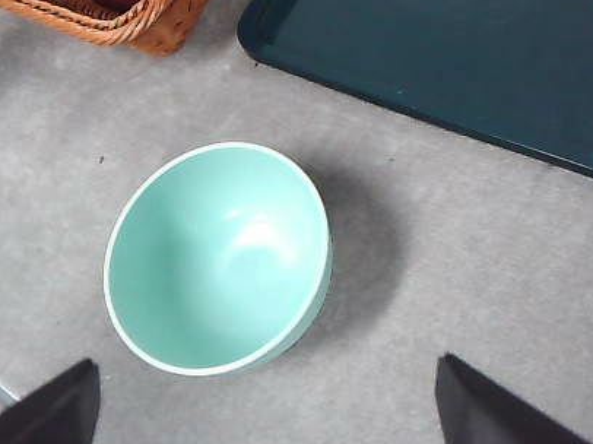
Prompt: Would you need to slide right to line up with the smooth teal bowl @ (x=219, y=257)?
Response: no

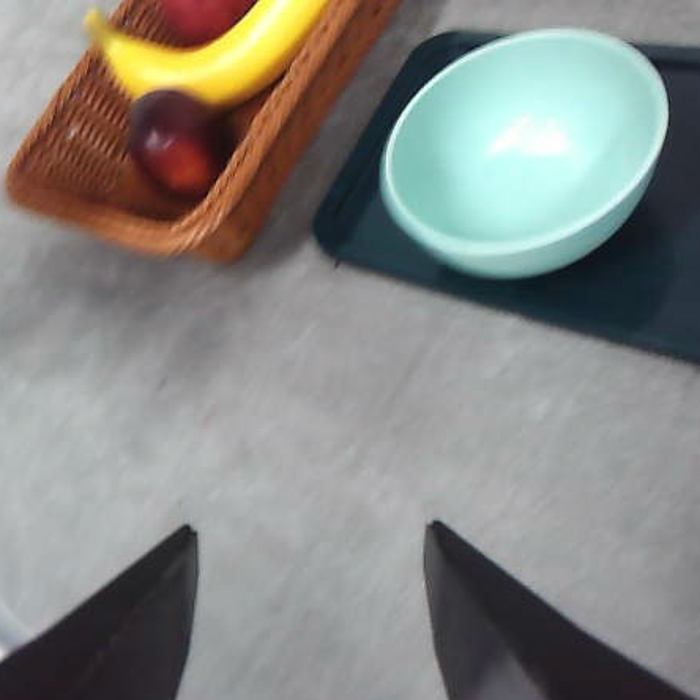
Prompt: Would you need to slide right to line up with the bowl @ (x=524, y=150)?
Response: yes

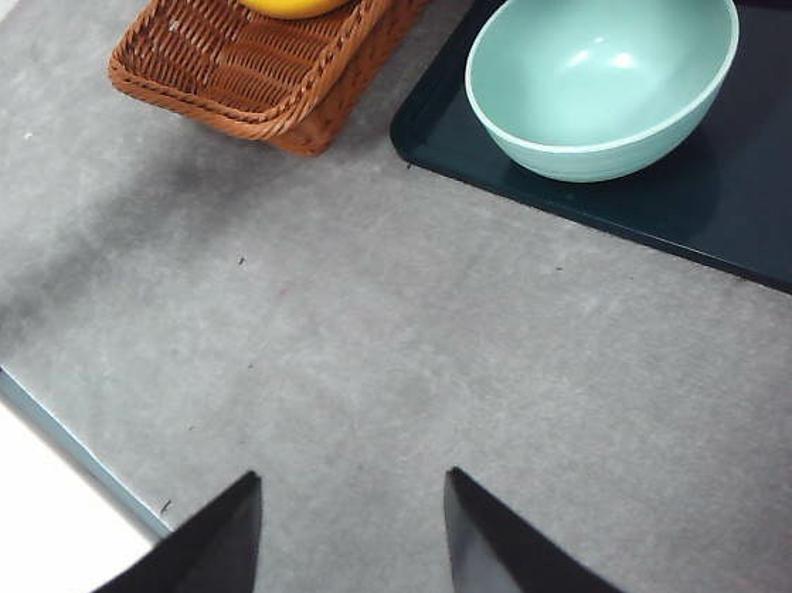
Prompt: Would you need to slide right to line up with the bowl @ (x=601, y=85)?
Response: yes

